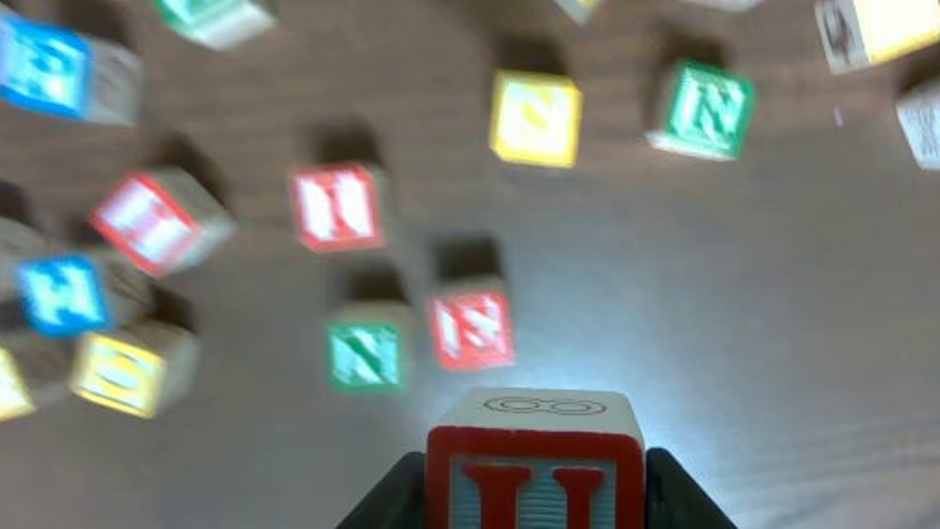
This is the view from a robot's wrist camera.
1. How wide is the green cube near 709,98 where the fingers would close on it? Report lengths in centimeters.
3.3 cm
2. For a 7 cm opening, is the yellow cube near 538,98 narrow enough? (yes/no)
Yes
3. Tell me the distance from the viewpoint to the green cube near 709,98. Report lengths in centimeters.
22.8 cm
